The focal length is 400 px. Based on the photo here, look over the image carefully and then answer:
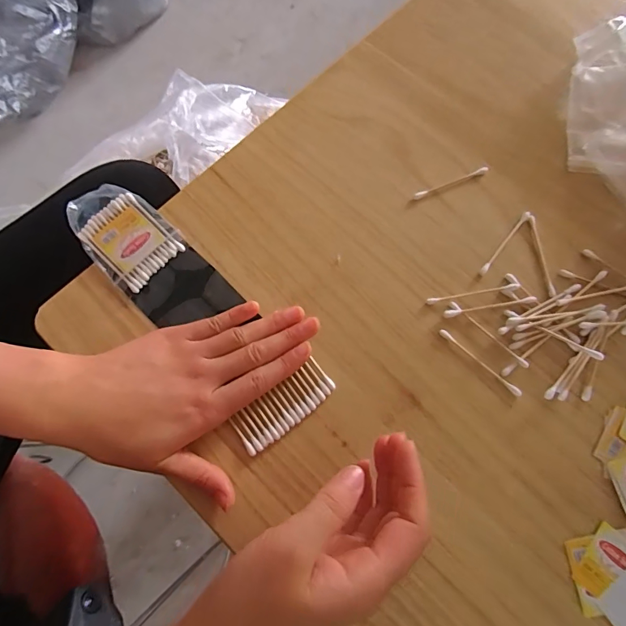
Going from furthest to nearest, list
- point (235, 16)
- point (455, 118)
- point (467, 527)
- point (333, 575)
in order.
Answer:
point (235, 16) → point (455, 118) → point (467, 527) → point (333, 575)

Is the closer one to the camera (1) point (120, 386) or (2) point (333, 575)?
(2) point (333, 575)

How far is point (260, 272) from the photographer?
0.319 m

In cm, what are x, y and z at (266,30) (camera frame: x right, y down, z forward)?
(-12.0, -72.7, 104.0)

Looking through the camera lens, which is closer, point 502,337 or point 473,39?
point 502,337

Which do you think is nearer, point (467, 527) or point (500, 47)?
point (467, 527)

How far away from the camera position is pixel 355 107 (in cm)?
36.2

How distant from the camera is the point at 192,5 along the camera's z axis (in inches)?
42.10

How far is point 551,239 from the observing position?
32.7cm

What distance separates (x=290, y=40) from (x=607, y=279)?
40.37 inches

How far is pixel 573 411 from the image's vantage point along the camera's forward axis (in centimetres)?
28.6

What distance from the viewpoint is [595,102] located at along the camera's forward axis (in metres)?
0.352

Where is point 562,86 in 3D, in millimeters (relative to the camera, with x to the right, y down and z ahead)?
(225, -204, 364)

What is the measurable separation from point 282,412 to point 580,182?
0.311 m

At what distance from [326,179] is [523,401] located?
230 millimetres

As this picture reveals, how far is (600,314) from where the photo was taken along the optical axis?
29.6 cm

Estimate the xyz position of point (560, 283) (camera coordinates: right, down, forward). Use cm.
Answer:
(19.4, -2.3, 31.7)

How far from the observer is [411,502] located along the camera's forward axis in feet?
0.679

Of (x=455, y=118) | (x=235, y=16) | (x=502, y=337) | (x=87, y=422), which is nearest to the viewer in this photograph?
(x=87, y=422)

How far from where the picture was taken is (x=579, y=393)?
29.0 cm

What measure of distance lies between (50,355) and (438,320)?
0.860 ft

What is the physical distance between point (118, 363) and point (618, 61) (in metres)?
0.468

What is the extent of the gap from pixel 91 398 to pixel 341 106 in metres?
0.309
